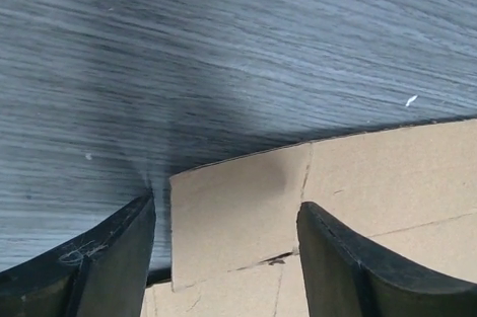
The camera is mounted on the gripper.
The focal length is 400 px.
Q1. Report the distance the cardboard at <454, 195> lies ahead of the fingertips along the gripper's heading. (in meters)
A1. ~0.034 m

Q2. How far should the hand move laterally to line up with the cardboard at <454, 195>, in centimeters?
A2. right 11.9 cm

